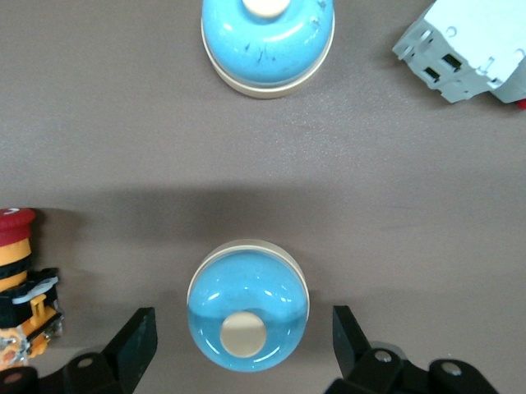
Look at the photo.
From the wrist camera's view, which side of the white circuit breaker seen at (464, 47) faces toward the gripper: right or left? Answer: Left.
Measuring horizontal pixel position from the image's left edge, is the pale blue dome-shaped bell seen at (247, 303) farther from that edge than the white circuit breaker? Answer: No.
